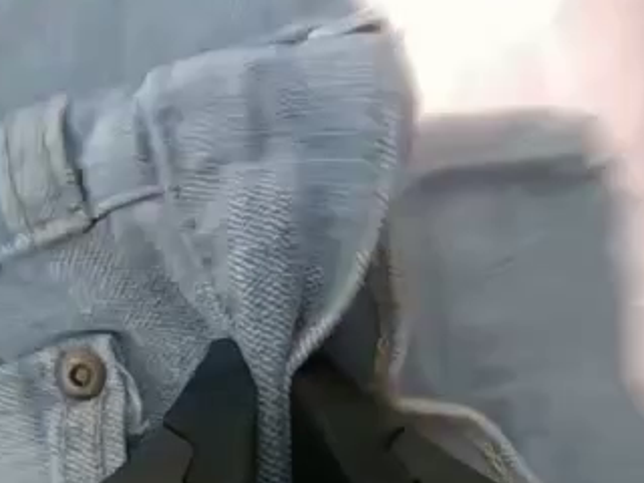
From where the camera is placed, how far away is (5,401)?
136 millimetres

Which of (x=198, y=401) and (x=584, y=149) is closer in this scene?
(x=198, y=401)

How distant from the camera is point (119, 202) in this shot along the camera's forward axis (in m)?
0.138

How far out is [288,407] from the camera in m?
0.093

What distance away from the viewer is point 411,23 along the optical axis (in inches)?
6.57

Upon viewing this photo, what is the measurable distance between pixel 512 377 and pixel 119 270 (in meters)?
0.095

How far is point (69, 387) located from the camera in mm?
137

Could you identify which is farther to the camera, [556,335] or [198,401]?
[556,335]

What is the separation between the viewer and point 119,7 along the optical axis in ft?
0.535

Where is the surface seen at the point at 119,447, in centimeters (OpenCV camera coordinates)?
(-4.3, 4.4, 13.2)

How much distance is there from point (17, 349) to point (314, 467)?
0.299 ft

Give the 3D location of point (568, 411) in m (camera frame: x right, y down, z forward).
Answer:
(0.056, 0.040, 0.164)

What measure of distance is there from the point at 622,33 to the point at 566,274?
57mm

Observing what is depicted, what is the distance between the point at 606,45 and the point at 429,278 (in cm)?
6.8

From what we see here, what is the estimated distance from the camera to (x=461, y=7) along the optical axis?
168mm

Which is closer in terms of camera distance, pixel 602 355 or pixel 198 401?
pixel 198 401

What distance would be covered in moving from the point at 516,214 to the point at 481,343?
3.2 centimetres

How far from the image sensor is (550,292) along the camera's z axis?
168mm

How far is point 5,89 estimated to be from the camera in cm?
15.9

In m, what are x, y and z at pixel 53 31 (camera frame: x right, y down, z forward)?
(-0.070, -0.055, 0.162)

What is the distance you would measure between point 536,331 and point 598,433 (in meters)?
0.027
